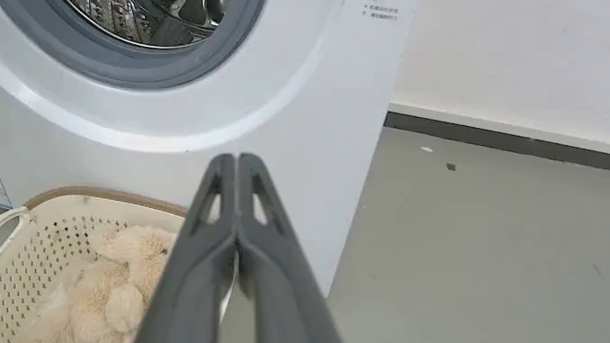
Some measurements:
Estimate the camera's range to the surface at x=351, y=248. Give it in cm. Leave out the unit.
=> 78.4
How far is the surface at x=149, y=241 from me, looking through this camera (cm)? Leave out the unit.
=> 52.9
What depth would a depth sensor at the camera report for the surface at x=438, y=209 (cm)? Leave out the unit.
=> 89.1
how about the surface at x=217, y=80, is it farther than 20 centimetres from the camera
=> Yes.
From the viewpoint of this shot, is the surface at x=485, y=265 under 40 centimetres away?
=> No.
Depth to the surface at x=436, y=171, please. Give it in cm. Leave out the unit.
=> 98.1
